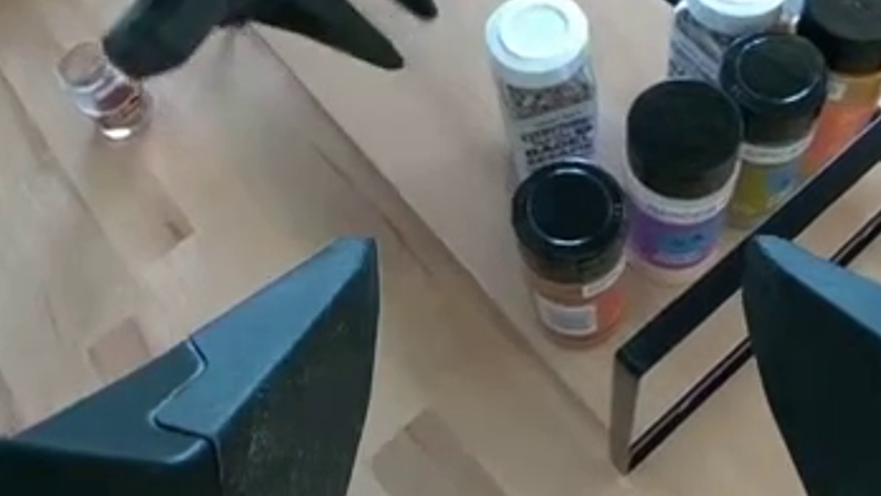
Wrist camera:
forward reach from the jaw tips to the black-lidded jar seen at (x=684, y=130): 20.2 centimetres
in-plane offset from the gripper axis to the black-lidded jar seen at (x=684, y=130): Right 6.4 centimetres; down 5.6 centimetres
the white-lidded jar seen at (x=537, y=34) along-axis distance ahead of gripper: 19.4 centimetres
